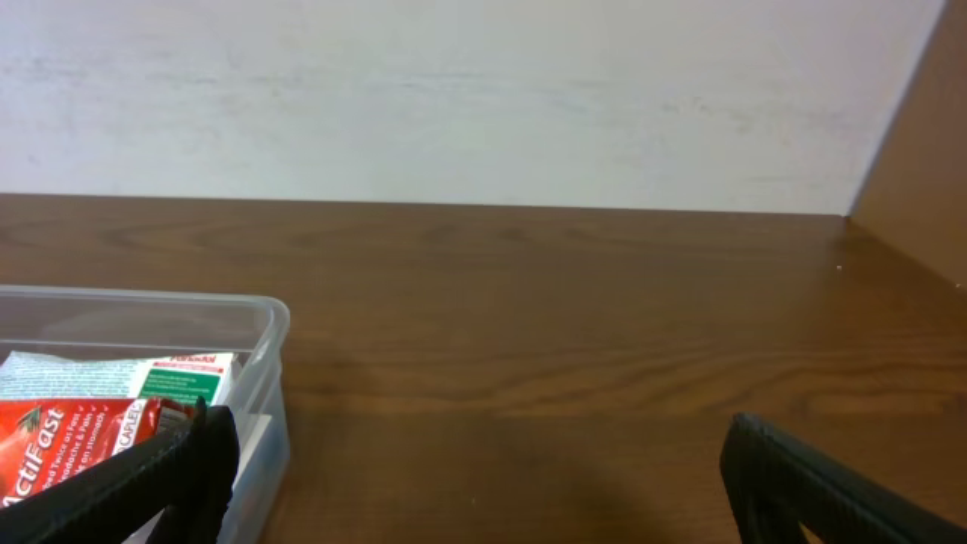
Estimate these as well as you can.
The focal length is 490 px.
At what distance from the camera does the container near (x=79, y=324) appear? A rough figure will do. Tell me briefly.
Close to 253 mm.
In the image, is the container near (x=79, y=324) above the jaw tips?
Yes.
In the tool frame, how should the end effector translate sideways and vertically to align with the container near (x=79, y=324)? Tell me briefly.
The gripper should go 209 mm left and 59 mm down.
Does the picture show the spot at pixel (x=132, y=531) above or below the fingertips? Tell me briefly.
In the picture, the spot at pixel (x=132, y=531) is below the fingertips.
